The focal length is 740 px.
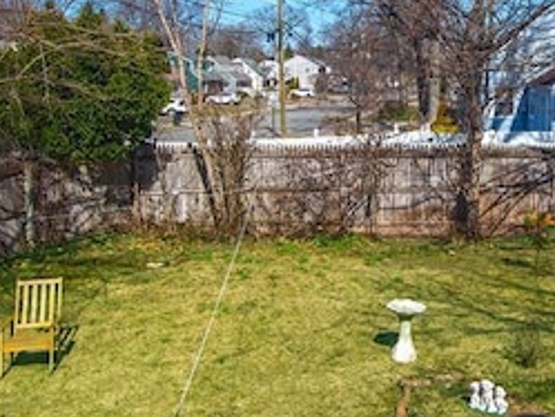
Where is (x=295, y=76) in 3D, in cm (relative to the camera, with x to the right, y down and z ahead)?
(208, -1428, 8017)

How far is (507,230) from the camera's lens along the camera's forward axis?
38.1 ft

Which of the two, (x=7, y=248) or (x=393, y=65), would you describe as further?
(x=393, y=65)

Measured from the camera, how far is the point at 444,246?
11.3 m

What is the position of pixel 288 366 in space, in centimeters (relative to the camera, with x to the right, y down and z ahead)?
(14, 136, 669)

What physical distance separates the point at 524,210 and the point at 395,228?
2.13m

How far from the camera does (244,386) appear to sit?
20.8ft

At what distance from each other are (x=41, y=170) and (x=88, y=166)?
30.1 inches

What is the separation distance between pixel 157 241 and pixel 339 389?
6548mm

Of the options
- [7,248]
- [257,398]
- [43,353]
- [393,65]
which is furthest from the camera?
[393,65]

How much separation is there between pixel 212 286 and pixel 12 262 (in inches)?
124

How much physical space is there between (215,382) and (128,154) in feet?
21.1

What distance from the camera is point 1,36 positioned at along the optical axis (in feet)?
28.8

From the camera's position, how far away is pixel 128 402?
6220 mm

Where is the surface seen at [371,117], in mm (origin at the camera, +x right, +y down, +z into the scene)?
(3902, -3796, 30323)

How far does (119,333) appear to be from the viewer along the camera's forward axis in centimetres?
789

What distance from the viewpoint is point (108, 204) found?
1259 cm

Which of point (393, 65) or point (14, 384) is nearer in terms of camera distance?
point (14, 384)

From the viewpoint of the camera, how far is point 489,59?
36.9ft

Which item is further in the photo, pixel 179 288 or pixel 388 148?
pixel 388 148

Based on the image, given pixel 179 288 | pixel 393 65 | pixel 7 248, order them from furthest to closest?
1. pixel 393 65
2. pixel 7 248
3. pixel 179 288

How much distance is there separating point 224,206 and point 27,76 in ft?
11.7

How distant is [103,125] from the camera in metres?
11.6
